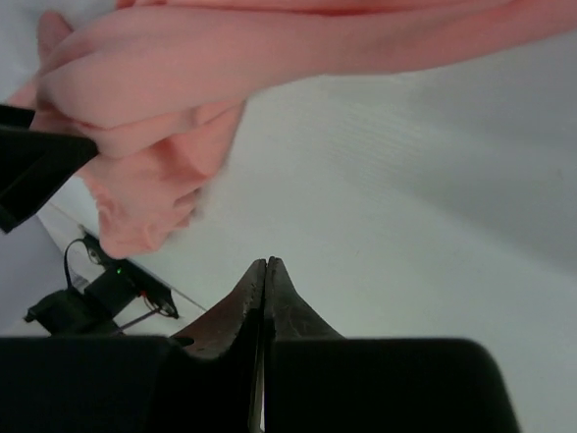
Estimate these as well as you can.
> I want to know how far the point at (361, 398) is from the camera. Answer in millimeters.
Roughly 31 mm.
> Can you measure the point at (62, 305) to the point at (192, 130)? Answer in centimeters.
Roughly 39.0 cm.
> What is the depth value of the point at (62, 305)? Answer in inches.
Roughly 19.8 in.
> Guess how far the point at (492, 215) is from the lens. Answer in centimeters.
Roughly 17.6 cm.
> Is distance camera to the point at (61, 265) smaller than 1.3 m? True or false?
True.
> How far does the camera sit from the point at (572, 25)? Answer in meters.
Roughly 0.118 m.
